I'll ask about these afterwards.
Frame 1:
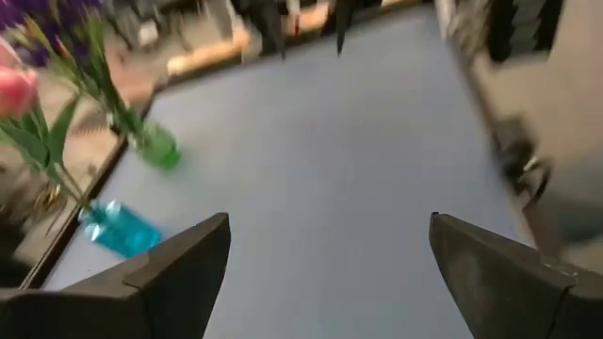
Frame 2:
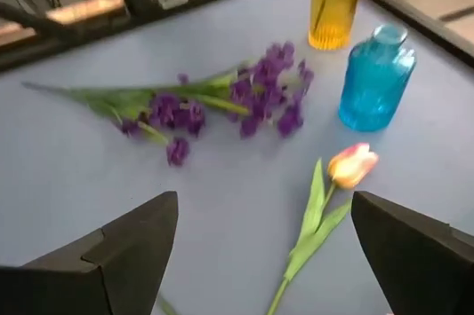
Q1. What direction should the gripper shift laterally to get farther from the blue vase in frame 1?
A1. right

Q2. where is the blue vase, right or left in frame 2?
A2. right

